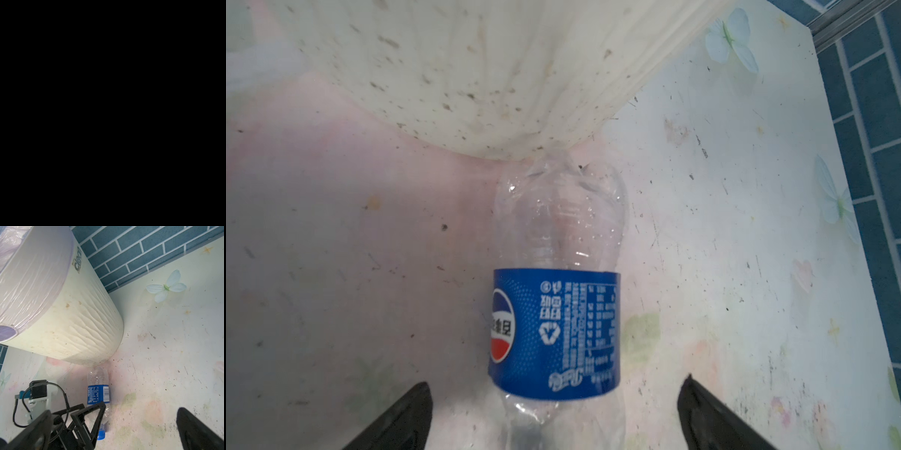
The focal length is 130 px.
alignment offset from the tool axis to the bin at pixel column 66, row 319:
left: 0.079 metres and up: 0.023 metres
depth to the bin at pixel column 66, row 319:
0.220 metres
